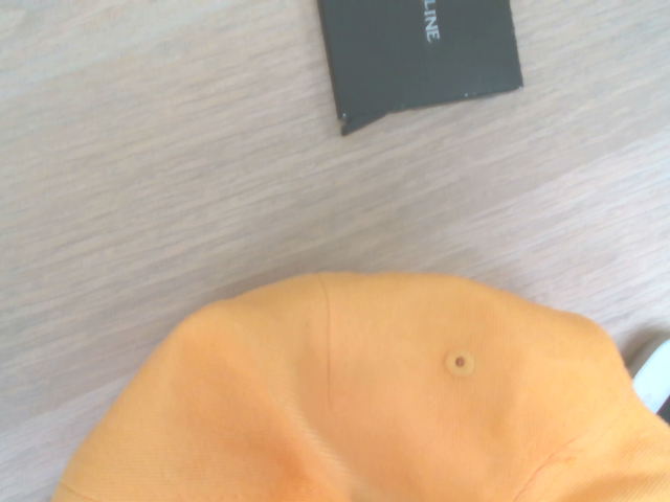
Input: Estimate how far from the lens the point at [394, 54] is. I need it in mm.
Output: 213mm
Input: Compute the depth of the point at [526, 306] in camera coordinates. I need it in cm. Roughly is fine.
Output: 18cm
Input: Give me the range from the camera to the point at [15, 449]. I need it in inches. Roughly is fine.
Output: 9in
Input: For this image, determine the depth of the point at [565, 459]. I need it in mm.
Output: 172mm
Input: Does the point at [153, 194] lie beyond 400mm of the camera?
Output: no
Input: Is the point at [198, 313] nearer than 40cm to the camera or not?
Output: yes
